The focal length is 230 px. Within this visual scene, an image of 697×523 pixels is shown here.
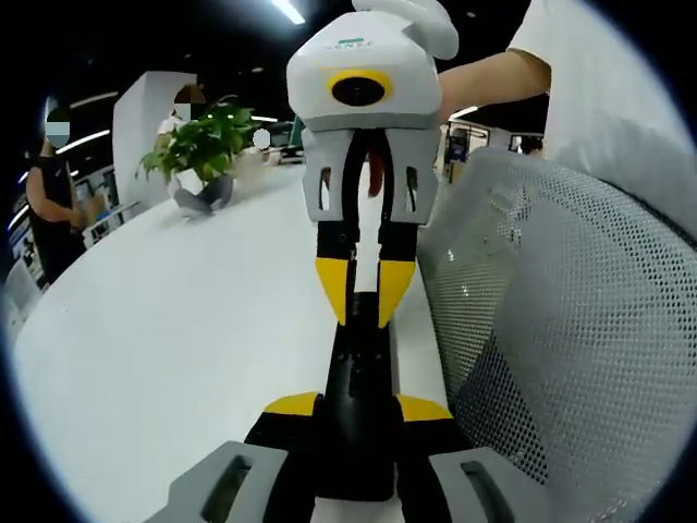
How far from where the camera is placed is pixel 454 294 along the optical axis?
0.204 meters

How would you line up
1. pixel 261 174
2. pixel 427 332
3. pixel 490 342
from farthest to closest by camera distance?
pixel 261 174 > pixel 427 332 > pixel 490 342

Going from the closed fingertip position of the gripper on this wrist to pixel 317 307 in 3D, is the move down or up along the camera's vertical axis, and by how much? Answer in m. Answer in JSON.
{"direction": "up", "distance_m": 0.027}

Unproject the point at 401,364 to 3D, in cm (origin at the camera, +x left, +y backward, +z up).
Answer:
(-2.8, -15.0, -5.7)

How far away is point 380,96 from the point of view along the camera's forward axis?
8.9cm

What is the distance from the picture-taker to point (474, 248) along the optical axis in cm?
20.0

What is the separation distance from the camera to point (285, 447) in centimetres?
6.2

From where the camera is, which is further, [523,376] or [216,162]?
[216,162]

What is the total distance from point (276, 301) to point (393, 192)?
0.144 m

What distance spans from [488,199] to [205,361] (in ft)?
0.969

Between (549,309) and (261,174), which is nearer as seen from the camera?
(549,309)

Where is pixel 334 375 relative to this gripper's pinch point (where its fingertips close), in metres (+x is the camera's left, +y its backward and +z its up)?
(0.014, -0.016, -0.011)

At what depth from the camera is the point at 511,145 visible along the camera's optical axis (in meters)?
3.921

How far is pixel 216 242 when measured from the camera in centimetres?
32.3

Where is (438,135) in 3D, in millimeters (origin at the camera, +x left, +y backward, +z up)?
(-48, -115, 89)

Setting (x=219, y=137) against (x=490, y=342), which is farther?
(x=219, y=137)

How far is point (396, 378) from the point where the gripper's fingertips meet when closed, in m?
0.034

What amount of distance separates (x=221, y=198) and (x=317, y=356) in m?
0.542

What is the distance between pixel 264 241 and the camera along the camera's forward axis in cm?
31.8

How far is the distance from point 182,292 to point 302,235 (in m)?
0.190

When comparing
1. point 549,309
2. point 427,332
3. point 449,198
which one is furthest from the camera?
point 449,198

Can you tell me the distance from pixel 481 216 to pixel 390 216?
0.402ft

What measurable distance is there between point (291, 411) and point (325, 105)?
15.3cm

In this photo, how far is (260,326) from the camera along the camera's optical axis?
17.9 centimetres

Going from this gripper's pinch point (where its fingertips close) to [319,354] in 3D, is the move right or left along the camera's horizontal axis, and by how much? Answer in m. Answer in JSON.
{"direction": "left", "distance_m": 0.027}

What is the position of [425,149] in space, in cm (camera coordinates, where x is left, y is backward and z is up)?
(-3.9, -12.0, 8.0)

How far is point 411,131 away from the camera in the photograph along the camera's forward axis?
0.381 feet
